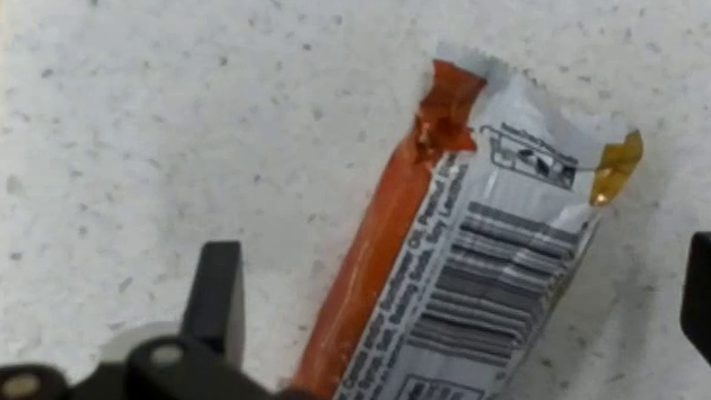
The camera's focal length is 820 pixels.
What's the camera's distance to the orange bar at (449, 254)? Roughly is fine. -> Around 16 cm.
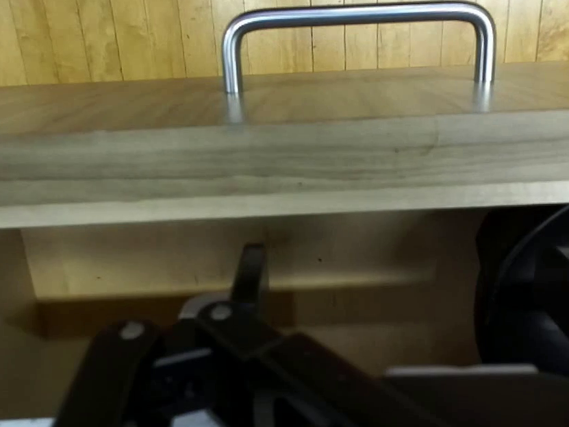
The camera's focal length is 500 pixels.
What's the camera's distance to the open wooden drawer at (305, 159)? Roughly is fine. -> Around 14 cm.
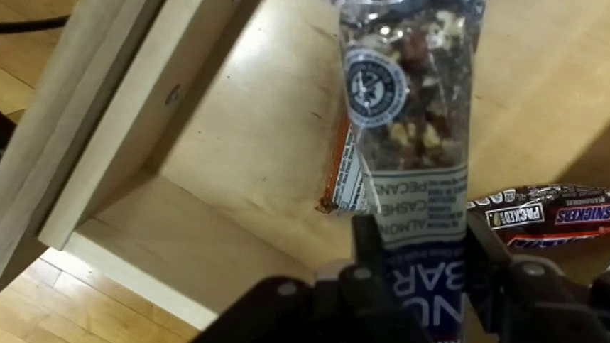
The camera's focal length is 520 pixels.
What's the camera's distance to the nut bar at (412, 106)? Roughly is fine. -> Around 13 cm.
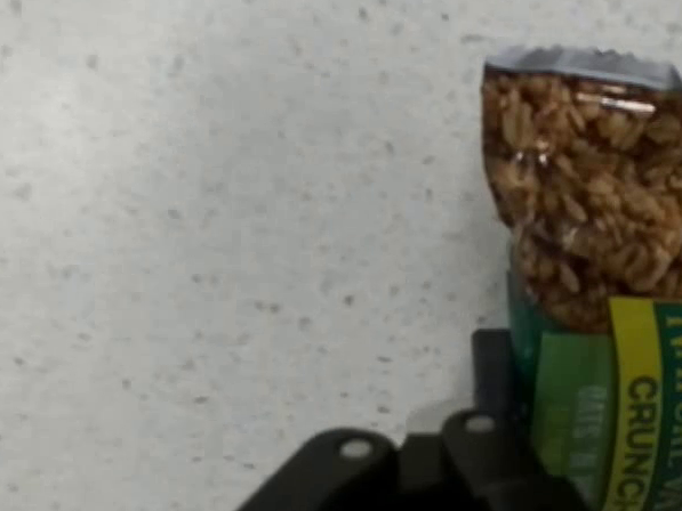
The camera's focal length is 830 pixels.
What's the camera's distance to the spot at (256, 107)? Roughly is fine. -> Around 18 cm.
